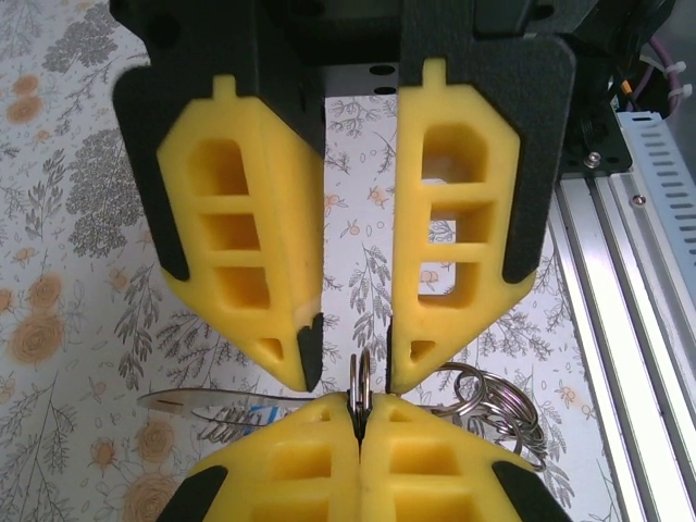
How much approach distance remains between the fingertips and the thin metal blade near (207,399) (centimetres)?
17.0 centimetres
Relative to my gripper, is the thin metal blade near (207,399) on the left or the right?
left
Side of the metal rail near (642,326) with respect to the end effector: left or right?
right
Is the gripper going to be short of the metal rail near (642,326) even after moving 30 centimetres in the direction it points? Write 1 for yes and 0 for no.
0
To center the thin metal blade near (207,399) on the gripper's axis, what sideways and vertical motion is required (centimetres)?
left 11.1 centimetres / down 15.9 centimetres
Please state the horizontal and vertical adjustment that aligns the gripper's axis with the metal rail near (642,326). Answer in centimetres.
right 21.5 centimetres / down 10.9 centimetres
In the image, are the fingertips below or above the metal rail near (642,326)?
below
